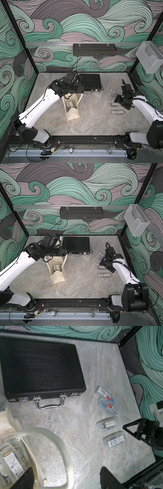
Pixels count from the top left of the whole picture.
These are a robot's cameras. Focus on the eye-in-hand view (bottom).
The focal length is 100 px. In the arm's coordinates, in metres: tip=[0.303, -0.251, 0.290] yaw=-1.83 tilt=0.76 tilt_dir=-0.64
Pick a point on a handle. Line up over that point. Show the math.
Handle: pixel (67, 458)
Where the gripper would land: (41, 447)
Offset right in the image ≈ 0.012 m
Offset up in the image ≈ 0.003 m
Image right, in the arm's axes = (cos(yaw), sin(yaw)) = (cos(-1.83), sin(-1.83)) = (-0.256, -0.967)
Image up, in the arm's axes = (-sin(yaw), cos(yaw)) = (0.967, -0.256)
Move = offset right * image right + offset up * image up = 0.012 * (-0.256, -0.967) + 0.003 * (0.967, -0.256) = (0.000, -0.012) m
Target = tip + move = (0.303, -0.251) + (0.000, -0.012) = (0.303, -0.263) m
Distance to move = sqrt(0.000^2 + (-0.012)^2) = 0.012 m
Lined up already (within 0.02 m)? 0.012 < 0.02, so yes
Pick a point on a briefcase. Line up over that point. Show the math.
Briefcase: pixel (41, 368)
Where the gripper would land: (41, 447)
Offset right in the image ≈ -0.020 m
Offset up in the image ≈ 0.266 m
Image right, in the arm's axes = (cos(yaw), sin(yaw)) = (cos(-1.83), sin(-1.83)) = (-0.256, -0.967)
Image up, in the arm's axes = (-sin(yaw), cos(yaw)) = (0.967, -0.256)
Move = offset right * image right + offset up * image up = -0.020 * (-0.256, -0.967) + 0.266 * (0.967, -0.256) = (0.262, -0.049) m
Target = tip + move = (0.303, -0.251) + (0.262, -0.049) = (0.565, -0.300) m
Distance to move = sqrt(0.262^2 + (-0.049)^2) = 0.267 m
Lined up already (within 0.02 m)? 0.267 >= 0.02, so no
